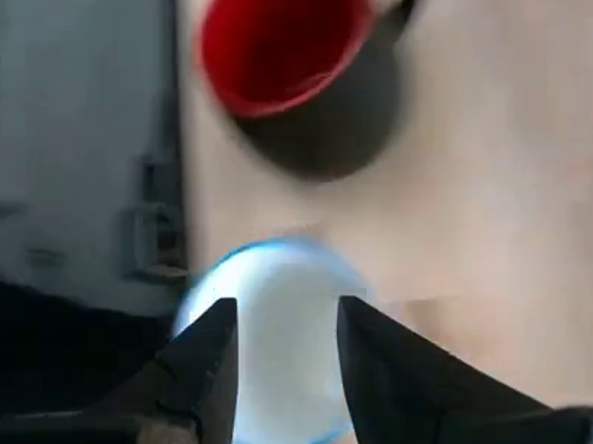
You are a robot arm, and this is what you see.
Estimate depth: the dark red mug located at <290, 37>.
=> about 28.3 centimeters
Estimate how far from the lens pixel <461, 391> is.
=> about 6.7 centimeters
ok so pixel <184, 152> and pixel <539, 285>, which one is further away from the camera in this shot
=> pixel <184, 152>
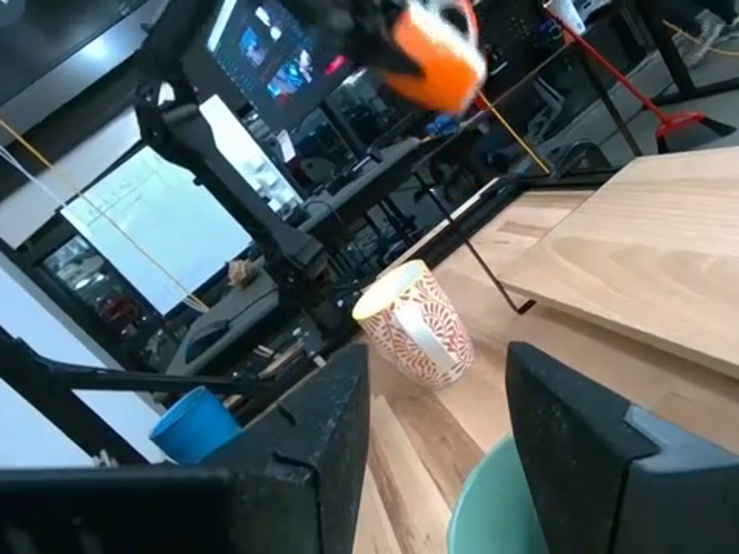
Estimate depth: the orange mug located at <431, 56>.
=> about 53.2 centimeters
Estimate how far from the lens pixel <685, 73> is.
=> about 294.9 centimeters
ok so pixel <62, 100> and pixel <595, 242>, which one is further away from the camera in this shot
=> pixel <62, 100>
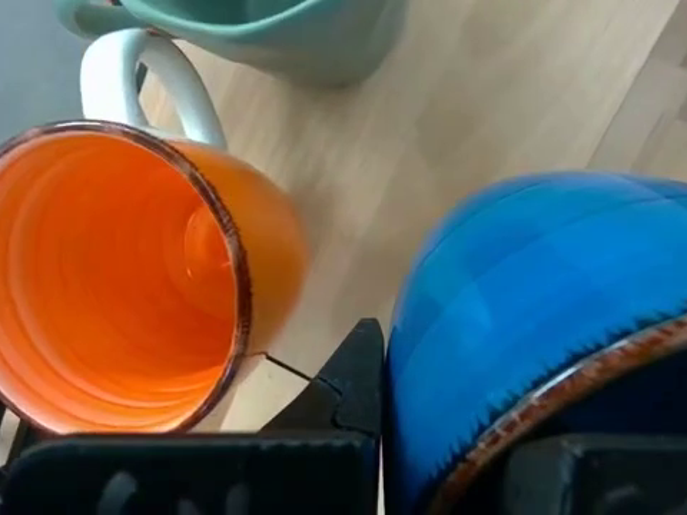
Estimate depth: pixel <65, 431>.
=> about 12.6 centimeters
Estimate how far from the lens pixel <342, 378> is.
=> about 7.5 centimeters
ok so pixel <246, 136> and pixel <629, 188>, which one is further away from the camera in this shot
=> pixel <246, 136>
